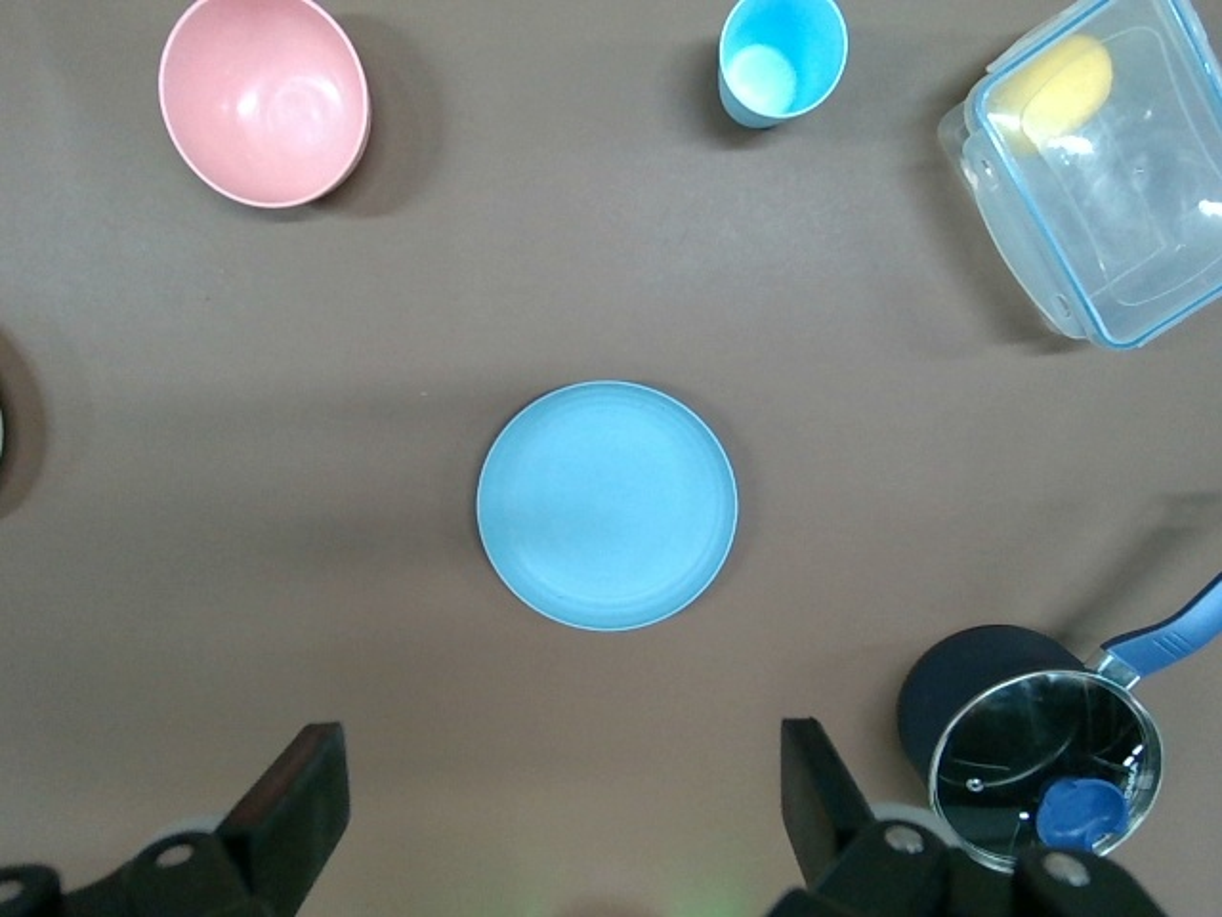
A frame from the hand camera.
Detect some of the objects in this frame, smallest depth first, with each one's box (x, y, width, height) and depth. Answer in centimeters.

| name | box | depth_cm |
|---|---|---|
| yellow lemon | [987, 34, 126, 121] | 45.9 |
| clear plastic container | [939, 0, 283, 350] | 46.5 |
| pink bowl | [158, 0, 212, 208] | 51.1 |
| blue cup | [718, 0, 130, 128] | 51.3 |
| blue plate | [477, 382, 260, 248] | 58.5 |

